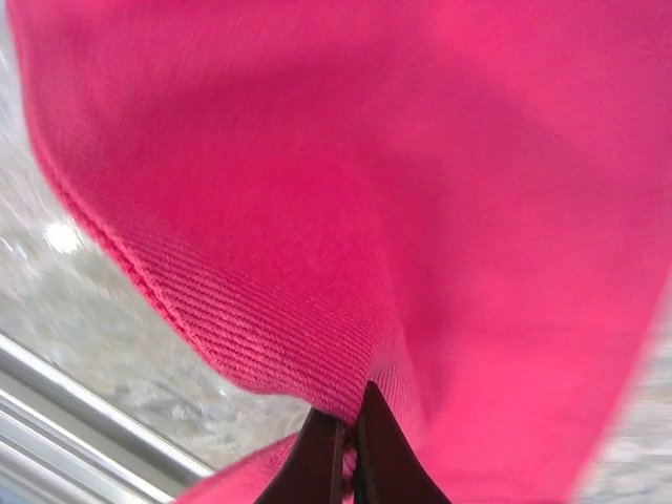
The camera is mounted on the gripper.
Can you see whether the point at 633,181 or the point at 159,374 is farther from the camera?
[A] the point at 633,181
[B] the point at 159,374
B

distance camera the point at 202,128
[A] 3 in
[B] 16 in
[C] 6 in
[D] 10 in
C

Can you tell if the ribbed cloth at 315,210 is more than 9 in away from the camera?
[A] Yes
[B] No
B

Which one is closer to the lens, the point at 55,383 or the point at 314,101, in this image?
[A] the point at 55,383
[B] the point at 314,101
B

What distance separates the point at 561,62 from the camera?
5 in

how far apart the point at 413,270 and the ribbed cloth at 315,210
2 in

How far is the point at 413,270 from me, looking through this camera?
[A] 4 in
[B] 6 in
B

